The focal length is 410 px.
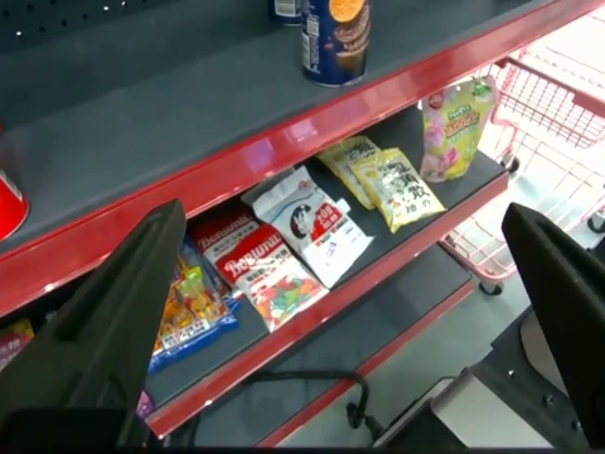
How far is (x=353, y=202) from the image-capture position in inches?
33.82

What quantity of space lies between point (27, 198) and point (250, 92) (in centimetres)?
21.3

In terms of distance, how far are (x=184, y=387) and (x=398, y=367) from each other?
67.1cm

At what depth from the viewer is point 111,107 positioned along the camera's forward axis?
15.91 inches

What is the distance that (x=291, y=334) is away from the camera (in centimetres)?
70.7

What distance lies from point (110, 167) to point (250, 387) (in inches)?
31.36

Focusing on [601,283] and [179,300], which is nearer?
[601,283]

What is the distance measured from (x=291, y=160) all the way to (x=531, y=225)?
0.983 feet

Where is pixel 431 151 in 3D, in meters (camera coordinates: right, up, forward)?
(0.266, 0.153, 0.838)

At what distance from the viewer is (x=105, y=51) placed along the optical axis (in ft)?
1.546

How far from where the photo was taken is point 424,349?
114.7 cm

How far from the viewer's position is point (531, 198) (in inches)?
55.85

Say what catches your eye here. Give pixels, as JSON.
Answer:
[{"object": "pink cart", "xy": [595, 87]}]

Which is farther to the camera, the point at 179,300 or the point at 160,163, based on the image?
the point at 179,300

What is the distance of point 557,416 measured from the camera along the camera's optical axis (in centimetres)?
32.4

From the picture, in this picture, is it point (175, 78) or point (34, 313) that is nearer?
point (175, 78)

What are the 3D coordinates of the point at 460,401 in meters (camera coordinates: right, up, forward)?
(0.124, -0.137, 0.316)

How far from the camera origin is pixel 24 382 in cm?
7.1
